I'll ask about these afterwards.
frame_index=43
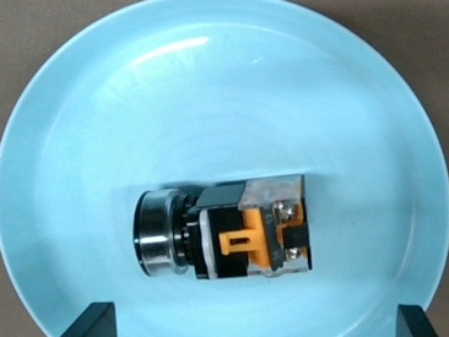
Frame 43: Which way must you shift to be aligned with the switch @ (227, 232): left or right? left
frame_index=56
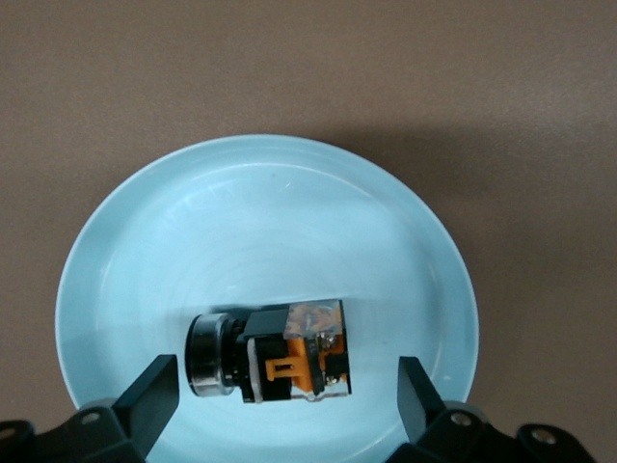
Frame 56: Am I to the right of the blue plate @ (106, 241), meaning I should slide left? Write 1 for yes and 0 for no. 1
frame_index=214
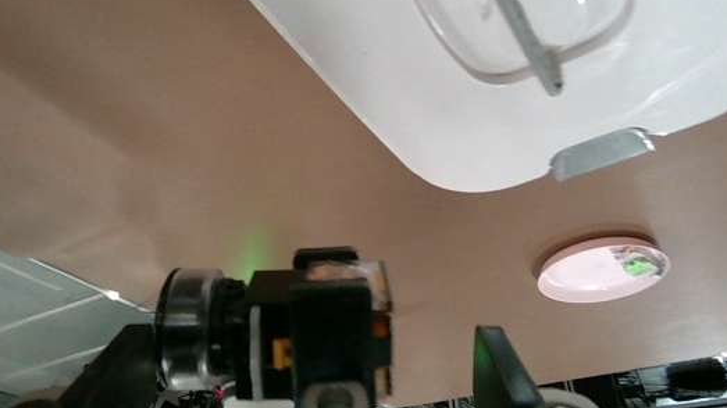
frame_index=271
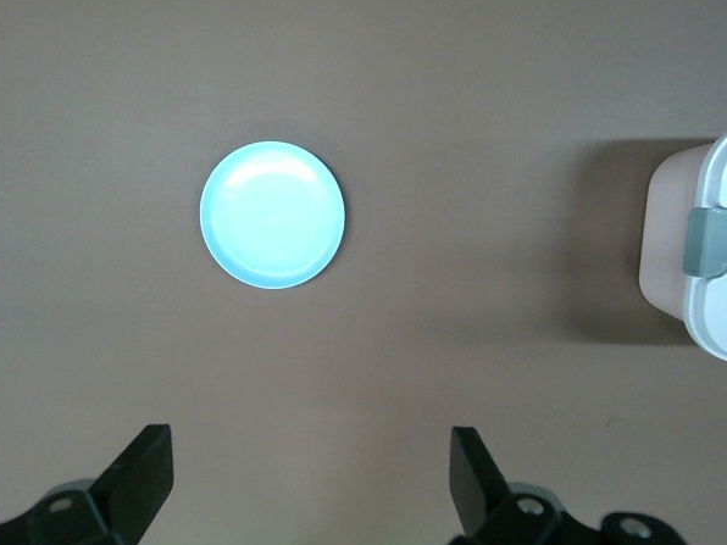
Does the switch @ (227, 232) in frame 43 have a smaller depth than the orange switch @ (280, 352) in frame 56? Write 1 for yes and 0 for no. 0
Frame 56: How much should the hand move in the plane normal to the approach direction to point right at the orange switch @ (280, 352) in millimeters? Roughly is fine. 2 left / 18 up
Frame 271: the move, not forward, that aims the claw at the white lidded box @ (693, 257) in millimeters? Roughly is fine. 342 right / 54 up
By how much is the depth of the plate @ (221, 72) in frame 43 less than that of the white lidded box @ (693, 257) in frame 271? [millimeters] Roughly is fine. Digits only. 250
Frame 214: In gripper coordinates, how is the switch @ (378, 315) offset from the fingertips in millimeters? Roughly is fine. 18 right / 21 up / 21 back
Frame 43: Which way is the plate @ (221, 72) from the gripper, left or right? left
